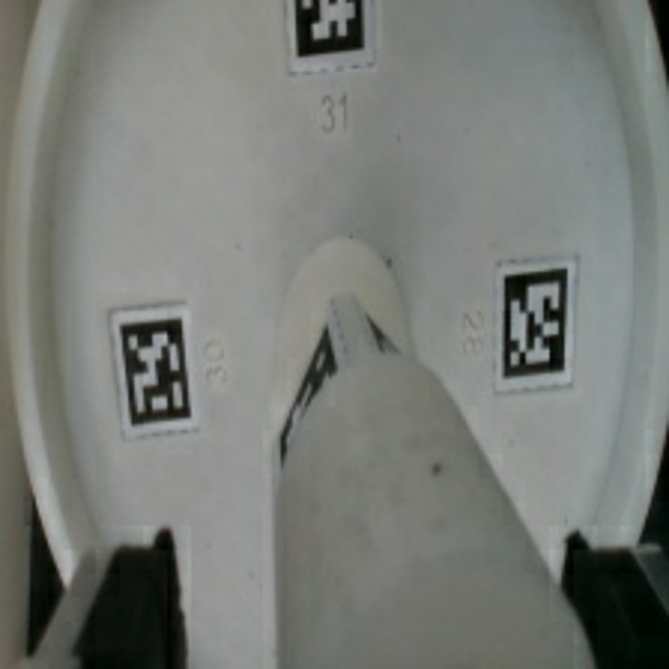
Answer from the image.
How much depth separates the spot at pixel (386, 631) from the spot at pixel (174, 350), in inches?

3.7

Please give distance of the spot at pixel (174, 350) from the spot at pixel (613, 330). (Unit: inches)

5.7

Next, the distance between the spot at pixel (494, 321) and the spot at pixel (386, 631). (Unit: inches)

4.2

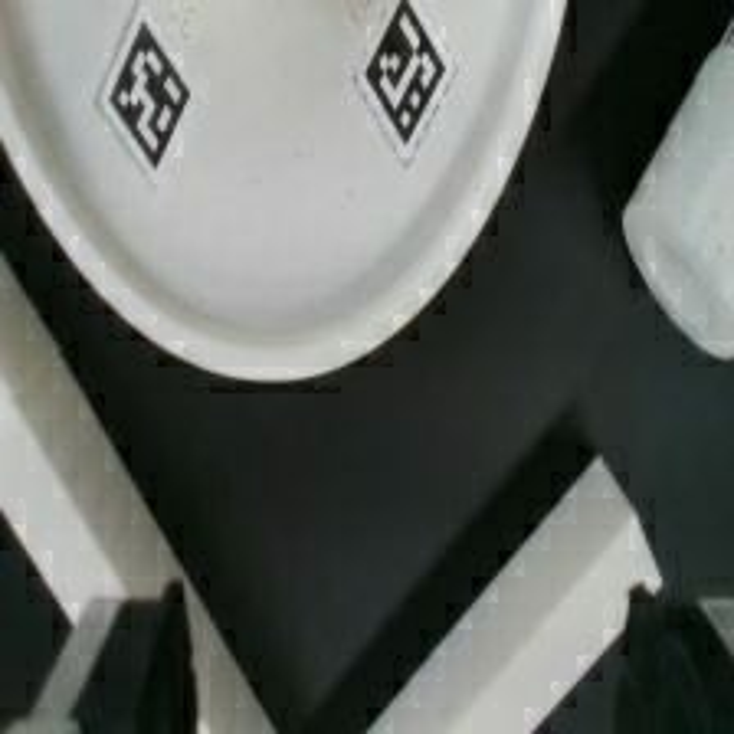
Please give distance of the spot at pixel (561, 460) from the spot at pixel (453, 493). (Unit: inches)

1.7

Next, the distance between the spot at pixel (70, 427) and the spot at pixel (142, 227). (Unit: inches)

1.9

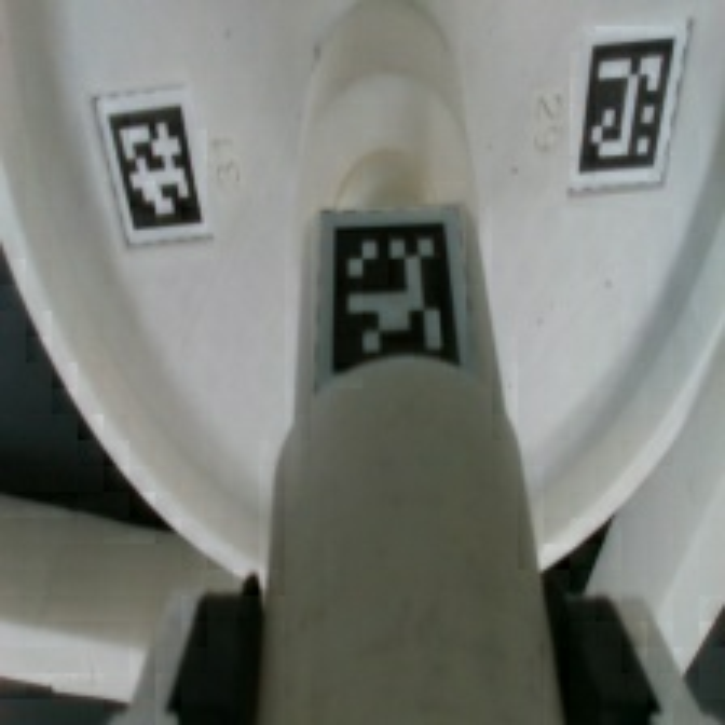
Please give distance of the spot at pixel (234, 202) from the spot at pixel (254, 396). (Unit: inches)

1.6

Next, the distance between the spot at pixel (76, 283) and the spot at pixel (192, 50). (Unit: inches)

2.1

